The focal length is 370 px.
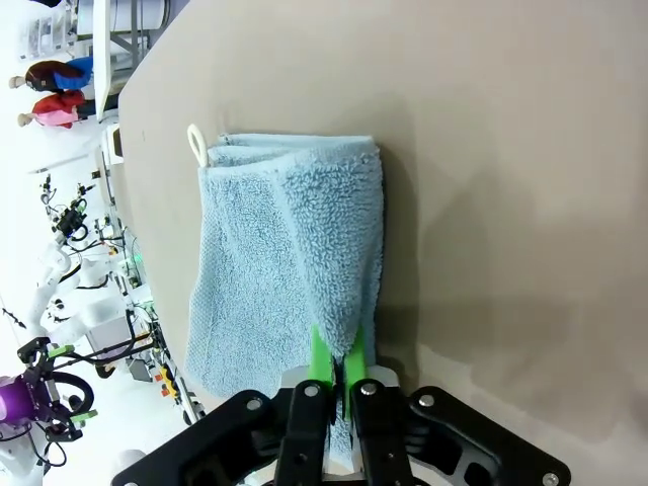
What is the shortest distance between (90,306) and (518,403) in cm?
183.0

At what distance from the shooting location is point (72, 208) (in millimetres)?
1593

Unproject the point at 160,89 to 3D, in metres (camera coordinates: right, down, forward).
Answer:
(-0.183, -0.175, 0.351)

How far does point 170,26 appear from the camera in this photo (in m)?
0.29

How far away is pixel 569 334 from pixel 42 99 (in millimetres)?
5167

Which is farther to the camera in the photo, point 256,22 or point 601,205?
point 256,22

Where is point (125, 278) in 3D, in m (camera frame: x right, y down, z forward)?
(-1.333, 0.200, 2.183)

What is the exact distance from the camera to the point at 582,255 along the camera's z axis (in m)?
0.09

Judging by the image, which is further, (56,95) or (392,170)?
(56,95)

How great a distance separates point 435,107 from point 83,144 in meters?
5.35

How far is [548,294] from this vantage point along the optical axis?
98mm

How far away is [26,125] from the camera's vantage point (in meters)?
3.37

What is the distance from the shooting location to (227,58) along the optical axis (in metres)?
0.21

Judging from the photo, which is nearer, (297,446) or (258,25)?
(297,446)

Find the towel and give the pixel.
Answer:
(284, 243)

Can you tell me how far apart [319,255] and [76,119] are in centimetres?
499.5

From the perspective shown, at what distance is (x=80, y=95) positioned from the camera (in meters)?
3.63

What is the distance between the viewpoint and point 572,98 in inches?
3.03
